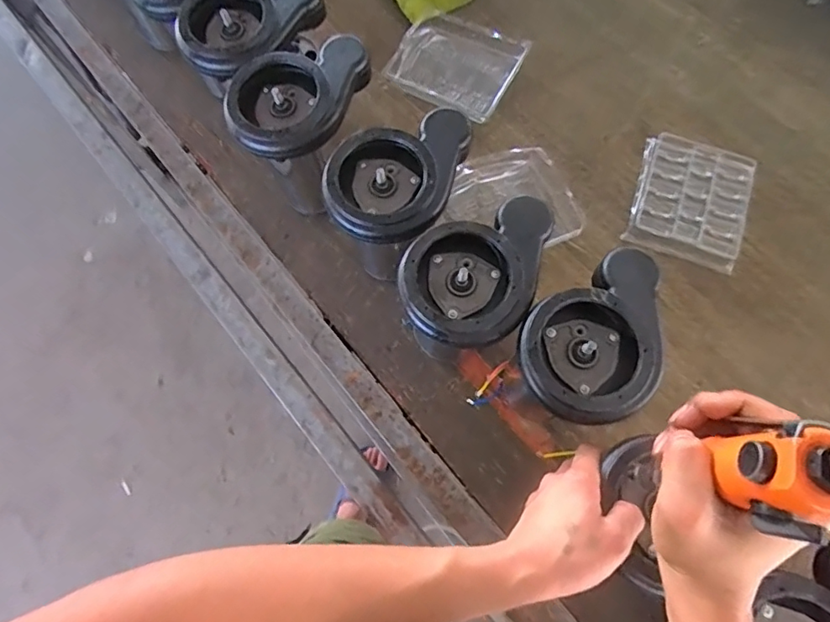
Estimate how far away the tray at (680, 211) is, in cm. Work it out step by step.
Edge pixels: (636, 186), (747, 218)
Actual size ≈ 15.3 cm
Apparent size = sqrt((747 - 636)^2 + (218 - 186)^2) = 116 px
Focal length ≈ 510 px
Distance from the camera = focal length * actual size / apparent size = 510 * 15.3 / 116 = 67.3 cm
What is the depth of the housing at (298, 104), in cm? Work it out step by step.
Edge pixels: (230, 83), (368, 83)
Actual size ≈ 14.9 cm
Apparent size = 368 - 230 = 138 px
Distance from the camera = focal length * actual size / apparent size = 510 * 14.9 / 138 = 55.1 cm
